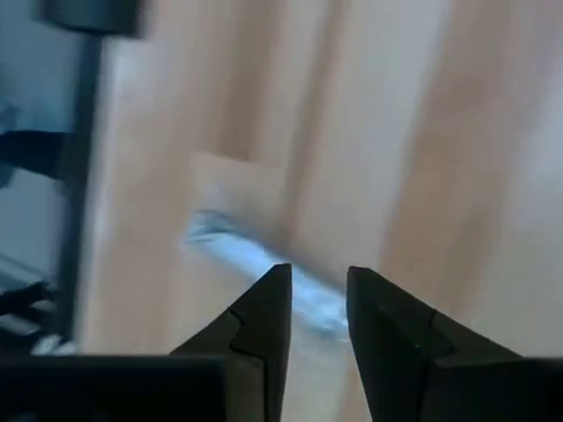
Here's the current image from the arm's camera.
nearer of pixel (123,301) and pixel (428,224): pixel (428,224)
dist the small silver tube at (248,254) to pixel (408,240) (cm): 6.7
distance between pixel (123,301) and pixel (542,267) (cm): 18.6
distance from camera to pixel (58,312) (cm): 20.8
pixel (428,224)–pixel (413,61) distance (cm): 6.1
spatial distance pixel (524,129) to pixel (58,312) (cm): 23.7
